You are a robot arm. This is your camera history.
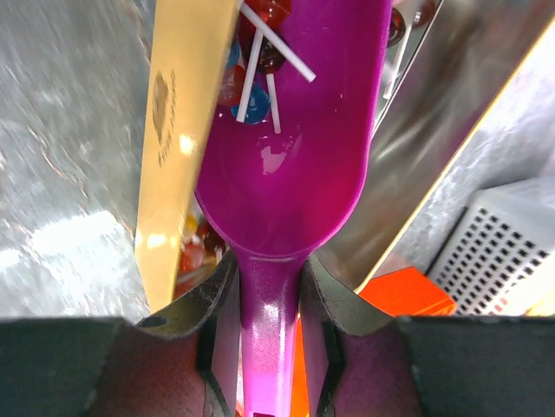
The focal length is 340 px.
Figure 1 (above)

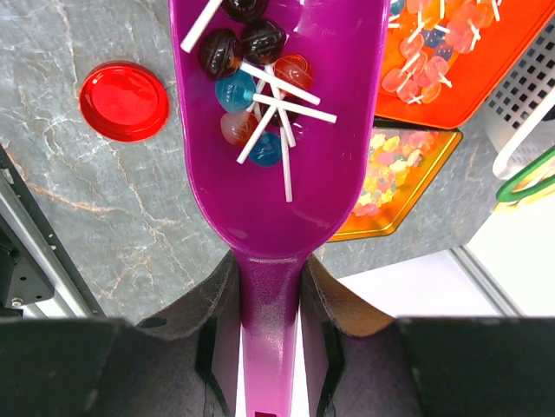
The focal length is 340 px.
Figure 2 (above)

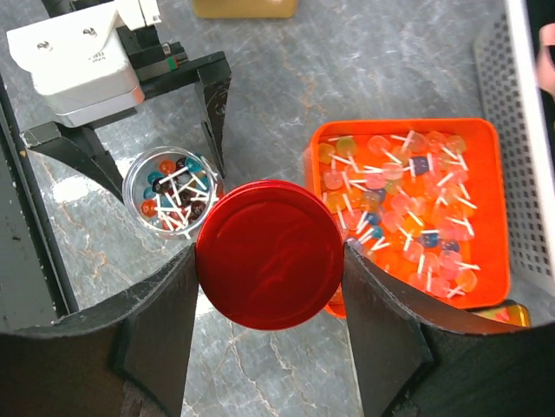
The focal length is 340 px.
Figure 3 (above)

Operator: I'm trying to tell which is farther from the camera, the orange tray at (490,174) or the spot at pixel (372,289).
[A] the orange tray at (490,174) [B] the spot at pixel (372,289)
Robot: [A]
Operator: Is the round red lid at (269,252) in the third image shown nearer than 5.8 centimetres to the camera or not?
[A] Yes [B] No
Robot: [B]
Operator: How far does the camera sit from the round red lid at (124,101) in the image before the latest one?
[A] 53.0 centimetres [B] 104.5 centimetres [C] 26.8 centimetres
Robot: [C]
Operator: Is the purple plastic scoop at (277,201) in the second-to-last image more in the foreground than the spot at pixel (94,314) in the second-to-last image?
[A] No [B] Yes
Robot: [B]
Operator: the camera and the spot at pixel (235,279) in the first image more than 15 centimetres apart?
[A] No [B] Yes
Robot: [A]
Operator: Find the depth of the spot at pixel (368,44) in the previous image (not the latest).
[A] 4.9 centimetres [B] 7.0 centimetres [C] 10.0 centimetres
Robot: [C]
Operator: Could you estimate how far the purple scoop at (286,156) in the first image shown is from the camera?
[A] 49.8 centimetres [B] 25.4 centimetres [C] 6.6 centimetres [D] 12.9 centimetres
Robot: [D]
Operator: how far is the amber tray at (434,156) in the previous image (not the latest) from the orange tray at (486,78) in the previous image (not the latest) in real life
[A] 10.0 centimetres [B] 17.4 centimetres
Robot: [A]
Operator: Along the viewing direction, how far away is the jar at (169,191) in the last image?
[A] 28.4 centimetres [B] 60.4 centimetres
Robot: [A]
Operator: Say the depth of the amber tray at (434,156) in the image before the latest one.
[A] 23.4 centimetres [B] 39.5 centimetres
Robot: [B]
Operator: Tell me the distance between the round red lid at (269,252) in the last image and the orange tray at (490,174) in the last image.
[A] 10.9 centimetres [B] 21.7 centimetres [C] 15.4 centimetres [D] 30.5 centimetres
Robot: [D]
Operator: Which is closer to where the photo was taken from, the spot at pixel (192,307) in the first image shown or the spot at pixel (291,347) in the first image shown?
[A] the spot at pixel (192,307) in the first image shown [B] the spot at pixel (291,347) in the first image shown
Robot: [A]
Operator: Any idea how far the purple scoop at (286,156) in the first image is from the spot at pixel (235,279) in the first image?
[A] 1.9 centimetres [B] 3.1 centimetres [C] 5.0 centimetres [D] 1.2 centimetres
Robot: [C]
